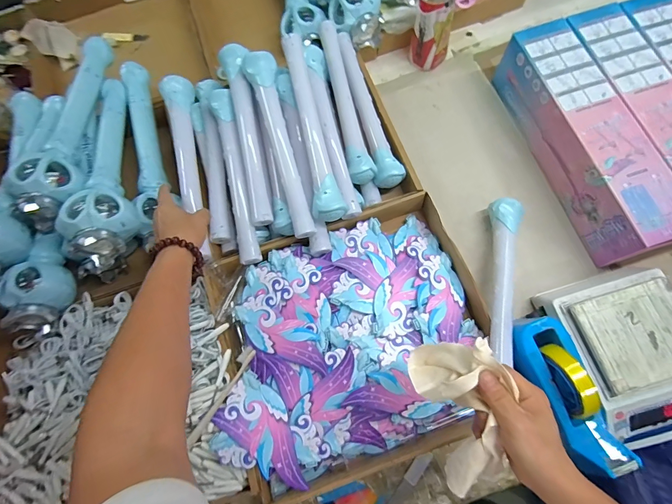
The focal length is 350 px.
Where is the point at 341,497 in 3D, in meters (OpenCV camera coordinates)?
(0.009, 0.356, 0.510)

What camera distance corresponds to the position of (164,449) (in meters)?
0.274

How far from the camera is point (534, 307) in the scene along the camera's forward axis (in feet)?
1.840

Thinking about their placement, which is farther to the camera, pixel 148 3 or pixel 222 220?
pixel 148 3

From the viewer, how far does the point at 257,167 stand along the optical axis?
1.871 feet

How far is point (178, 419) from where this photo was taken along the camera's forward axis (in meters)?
0.302

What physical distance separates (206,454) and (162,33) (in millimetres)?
862

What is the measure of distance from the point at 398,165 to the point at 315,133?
0.155 metres

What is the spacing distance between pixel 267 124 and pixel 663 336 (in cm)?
64.6

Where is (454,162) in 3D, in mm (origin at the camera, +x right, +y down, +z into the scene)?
(231, -174, 671)

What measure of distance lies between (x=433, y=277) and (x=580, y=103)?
0.362m

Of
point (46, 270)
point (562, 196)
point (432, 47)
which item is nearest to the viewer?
point (46, 270)

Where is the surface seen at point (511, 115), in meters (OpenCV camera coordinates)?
(0.337, -0.261, 0.659)

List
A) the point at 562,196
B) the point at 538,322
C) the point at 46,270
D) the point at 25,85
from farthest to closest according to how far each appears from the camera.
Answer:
the point at 25,85 → the point at 562,196 → the point at 46,270 → the point at 538,322

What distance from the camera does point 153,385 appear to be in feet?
0.959

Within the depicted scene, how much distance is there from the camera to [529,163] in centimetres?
64.2

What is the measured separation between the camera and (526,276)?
585mm

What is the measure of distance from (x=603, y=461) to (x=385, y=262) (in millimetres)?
367

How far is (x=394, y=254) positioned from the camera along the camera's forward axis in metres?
0.577

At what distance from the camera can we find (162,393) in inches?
11.59

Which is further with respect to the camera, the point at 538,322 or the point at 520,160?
the point at 520,160

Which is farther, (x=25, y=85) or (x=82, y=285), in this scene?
(x=25, y=85)

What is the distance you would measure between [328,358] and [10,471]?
457mm
